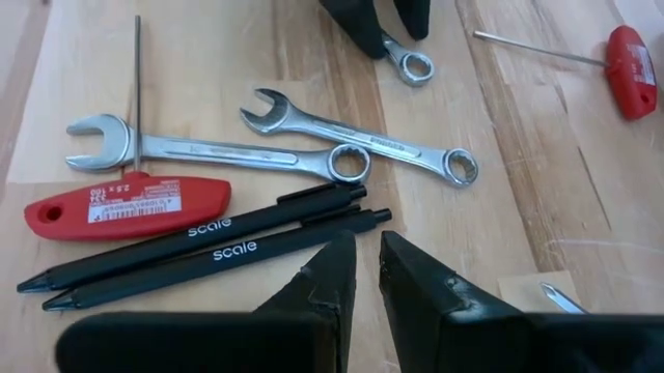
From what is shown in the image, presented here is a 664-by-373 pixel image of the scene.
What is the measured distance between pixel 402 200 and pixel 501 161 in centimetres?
6.9

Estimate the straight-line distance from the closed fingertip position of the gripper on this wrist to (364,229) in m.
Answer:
0.050

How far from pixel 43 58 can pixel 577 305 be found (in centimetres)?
29.7

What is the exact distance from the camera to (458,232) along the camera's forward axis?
0.172 meters

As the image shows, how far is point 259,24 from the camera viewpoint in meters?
0.200

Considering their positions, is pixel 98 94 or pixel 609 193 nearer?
pixel 98 94

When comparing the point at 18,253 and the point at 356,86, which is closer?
the point at 18,253

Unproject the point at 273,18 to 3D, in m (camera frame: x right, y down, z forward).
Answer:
(-0.039, -0.103, 0.203)

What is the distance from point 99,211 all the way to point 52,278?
0.030 meters

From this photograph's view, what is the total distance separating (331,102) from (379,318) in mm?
115

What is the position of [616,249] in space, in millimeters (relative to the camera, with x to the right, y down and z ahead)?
(157, 35, 187)

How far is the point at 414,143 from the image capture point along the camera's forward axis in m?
0.187

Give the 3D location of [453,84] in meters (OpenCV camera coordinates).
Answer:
(0.073, -0.064, 0.209)

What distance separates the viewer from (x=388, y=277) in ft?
0.296

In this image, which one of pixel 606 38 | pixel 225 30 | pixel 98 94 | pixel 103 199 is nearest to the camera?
pixel 103 199

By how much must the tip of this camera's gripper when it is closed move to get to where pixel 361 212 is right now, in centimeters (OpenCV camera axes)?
(0.1, -0.6, 5.0)

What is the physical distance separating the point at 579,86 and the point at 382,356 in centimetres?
22.1

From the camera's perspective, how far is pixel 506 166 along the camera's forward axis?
0.193 meters

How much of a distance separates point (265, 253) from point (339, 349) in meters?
0.085

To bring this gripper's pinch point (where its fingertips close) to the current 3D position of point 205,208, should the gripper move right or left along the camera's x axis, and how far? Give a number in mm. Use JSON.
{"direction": "left", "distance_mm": 67}

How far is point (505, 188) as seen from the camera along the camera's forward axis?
0.614ft

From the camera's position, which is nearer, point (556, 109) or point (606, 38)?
point (556, 109)

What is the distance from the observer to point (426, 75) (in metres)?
0.202

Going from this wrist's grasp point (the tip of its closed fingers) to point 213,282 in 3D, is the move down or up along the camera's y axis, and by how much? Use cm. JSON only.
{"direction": "down", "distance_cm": 2.3}

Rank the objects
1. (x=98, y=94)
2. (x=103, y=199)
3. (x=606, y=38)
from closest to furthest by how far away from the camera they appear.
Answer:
(x=103, y=199) < (x=98, y=94) < (x=606, y=38)

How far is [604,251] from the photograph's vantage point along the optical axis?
7.28 inches

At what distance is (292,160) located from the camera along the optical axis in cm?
16.5
